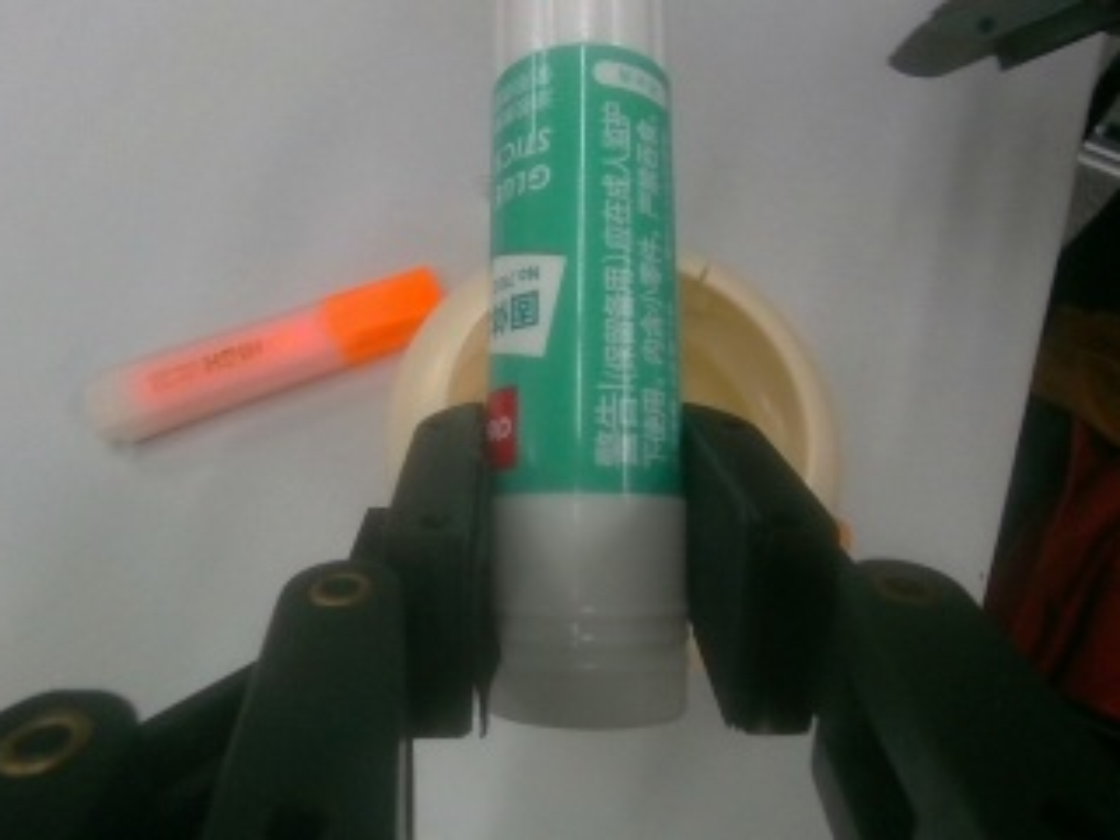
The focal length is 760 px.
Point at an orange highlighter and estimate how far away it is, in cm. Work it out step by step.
Location: (264, 351)
Opposite edges: (259, 322), (281, 388)
Size in the image = √((281 - 259)² + (388 - 322)²) = 70 px
True size ≈ 2.3 cm
Depth = focal length × true size / size in the image = 760 × 2.3 / 70 = 25.0 cm
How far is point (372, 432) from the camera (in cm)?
25.7
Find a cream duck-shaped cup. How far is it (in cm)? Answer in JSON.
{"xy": [771, 372], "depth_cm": 17.4}
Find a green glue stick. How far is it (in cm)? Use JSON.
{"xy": [589, 334], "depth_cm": 8.9}
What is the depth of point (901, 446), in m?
0.273
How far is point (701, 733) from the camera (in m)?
0.236
